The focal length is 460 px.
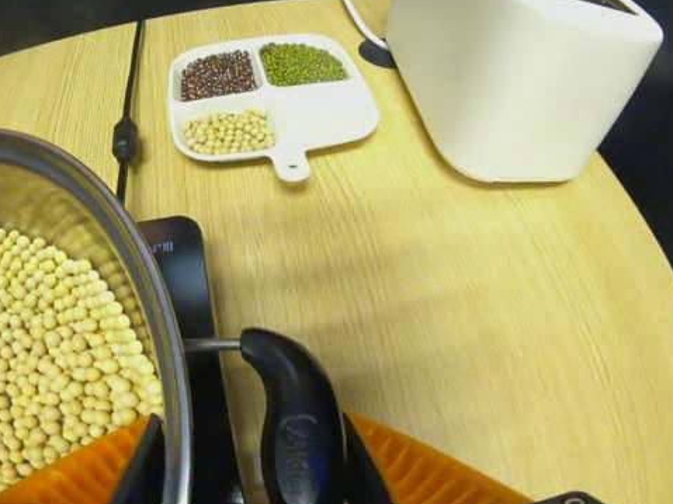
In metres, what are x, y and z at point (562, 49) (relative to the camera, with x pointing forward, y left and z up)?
(0.206, -0.134, 0.122)

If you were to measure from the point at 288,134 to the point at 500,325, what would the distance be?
0.208 m

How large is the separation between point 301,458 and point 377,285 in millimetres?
163

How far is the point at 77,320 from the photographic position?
0.565ft

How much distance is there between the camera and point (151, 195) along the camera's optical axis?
0.292m

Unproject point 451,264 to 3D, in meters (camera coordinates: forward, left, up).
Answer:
(0.279, -0.073, -0.009)

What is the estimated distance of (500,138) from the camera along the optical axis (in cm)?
27.4

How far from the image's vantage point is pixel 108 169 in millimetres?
300

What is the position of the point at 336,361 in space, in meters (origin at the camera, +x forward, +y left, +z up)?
(0.240, -0.002, -0.067)

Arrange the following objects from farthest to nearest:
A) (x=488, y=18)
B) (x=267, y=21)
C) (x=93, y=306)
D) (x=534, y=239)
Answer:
(x=267, y=21) → (x=534, y=239) → (x=488, y=18) → (x=93, y=306)

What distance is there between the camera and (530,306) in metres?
0.268

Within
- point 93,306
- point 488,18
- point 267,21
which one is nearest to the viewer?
point 93,306

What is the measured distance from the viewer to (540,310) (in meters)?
0.267

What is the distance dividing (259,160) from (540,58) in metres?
0.209

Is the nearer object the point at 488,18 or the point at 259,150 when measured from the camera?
the point at 488,18

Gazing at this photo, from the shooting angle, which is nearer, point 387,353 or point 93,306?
point 93,306

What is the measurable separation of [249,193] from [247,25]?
0.877 ft

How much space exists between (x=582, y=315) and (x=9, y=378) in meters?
0.328

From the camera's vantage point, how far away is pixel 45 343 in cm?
16.6

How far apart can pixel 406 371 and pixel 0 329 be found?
21.0 centimetres

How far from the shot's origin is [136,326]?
0.169 m

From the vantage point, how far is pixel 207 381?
0.190 meters
